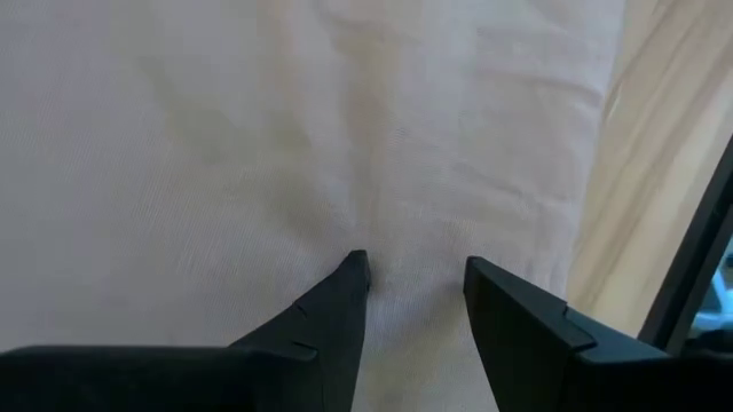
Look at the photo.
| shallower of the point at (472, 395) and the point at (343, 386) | The point at (343, 386). |
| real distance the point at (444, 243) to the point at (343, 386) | 5.4cm. |
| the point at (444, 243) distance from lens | 11.2cm. |
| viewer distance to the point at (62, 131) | 9.2cm. |
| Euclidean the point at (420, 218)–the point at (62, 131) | 9.7cm. |
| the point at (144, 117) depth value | 9.5cm. |
